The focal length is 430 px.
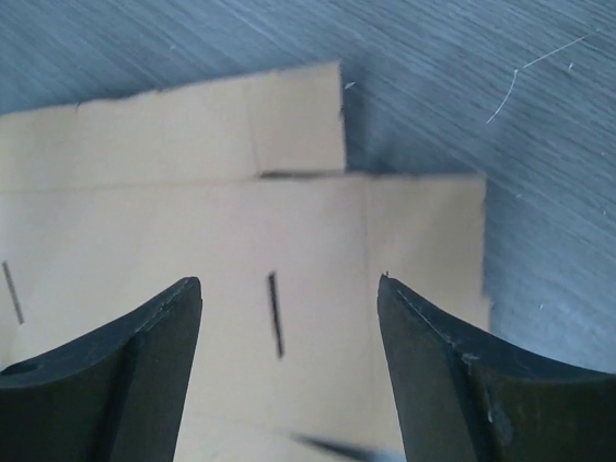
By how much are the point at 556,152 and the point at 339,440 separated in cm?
22.0

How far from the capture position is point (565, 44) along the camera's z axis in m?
0.214

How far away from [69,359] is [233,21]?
0.835 ft

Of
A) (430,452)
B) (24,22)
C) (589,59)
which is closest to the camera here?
(430,452)

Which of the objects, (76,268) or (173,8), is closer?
(173,8)

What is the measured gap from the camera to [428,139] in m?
0.243

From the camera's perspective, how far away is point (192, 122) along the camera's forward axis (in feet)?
0.922

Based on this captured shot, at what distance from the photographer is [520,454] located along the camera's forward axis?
6.2cm

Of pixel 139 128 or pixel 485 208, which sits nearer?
pixel 485 208

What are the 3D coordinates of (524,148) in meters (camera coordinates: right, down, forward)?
(0.113, -0.043, 0.227)

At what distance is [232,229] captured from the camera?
0.943 ft

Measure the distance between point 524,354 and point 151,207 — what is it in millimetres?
275

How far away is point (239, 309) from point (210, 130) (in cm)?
12.2

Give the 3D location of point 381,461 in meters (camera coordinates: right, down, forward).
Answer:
(0.048, 0.150, 0.281)

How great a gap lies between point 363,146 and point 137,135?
0.158 metres

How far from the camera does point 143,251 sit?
0.316 metres

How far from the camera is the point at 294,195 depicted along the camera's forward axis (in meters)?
0.268

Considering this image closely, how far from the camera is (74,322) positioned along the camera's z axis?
1.170 ft

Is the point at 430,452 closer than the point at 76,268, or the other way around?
the point at 430,452

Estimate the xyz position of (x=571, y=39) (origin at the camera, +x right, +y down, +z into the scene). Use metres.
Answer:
(0.129, -0.094, 0.213)

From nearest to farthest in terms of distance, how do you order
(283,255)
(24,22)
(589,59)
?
(589,59) < (283,255) < (24,22)

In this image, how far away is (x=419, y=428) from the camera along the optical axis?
0.103 meters

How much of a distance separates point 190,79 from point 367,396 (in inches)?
9.55
